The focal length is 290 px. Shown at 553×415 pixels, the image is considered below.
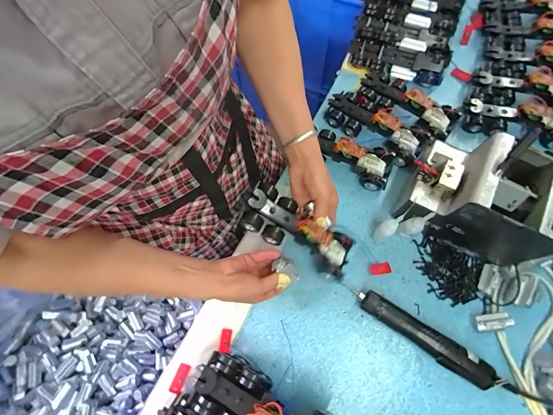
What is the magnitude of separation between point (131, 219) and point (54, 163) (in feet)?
0.760

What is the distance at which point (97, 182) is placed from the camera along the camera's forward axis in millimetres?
214

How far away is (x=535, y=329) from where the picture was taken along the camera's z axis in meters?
0.449

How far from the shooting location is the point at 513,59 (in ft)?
1.978

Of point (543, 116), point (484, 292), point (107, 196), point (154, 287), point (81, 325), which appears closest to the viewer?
point (107, 196)

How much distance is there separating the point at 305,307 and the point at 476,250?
0.924 ft

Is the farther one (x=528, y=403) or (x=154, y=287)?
(x=528, y=403)

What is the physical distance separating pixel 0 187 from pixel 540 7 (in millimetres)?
952

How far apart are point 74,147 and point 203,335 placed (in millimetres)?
361

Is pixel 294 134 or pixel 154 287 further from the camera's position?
pixel 294 134

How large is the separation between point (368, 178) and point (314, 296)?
0.223 meters

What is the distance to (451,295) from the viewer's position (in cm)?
46.8

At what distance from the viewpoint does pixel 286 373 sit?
434 millimetres

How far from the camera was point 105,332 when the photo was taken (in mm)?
726

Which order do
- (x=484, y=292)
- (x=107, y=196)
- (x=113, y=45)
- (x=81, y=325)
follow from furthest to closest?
(x=81, y=325), (x=484, y=292), (x=107, y=196), (x=113, y=45)

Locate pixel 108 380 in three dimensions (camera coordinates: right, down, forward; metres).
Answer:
(-0.376, 0.387, 0.655)

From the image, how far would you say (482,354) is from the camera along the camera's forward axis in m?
0.434

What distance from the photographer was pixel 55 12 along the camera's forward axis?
0.462ft

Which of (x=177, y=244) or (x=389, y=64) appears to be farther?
(x=389, y=64)

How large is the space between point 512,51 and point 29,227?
2.764 ft

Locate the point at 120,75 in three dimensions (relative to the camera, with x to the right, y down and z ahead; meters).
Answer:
(-0.093, -0.079, 0.176)

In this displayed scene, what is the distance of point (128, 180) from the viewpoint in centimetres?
23.3

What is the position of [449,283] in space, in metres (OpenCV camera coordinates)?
(0.278, 0.122, 0.471)
